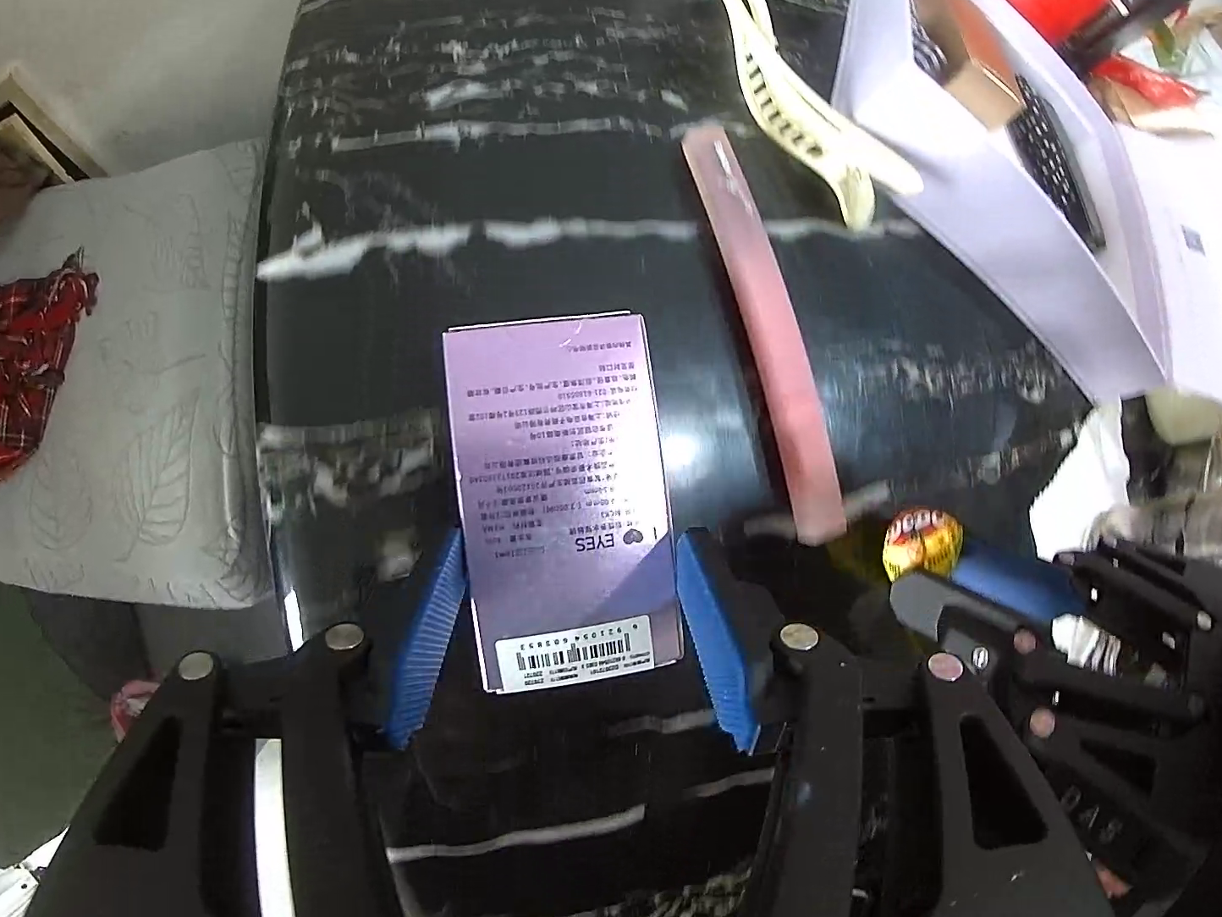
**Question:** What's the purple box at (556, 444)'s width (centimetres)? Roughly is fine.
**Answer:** Somewhere near 5 centimetres.

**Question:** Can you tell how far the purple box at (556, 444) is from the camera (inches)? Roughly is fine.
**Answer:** Depth: 5 inches.

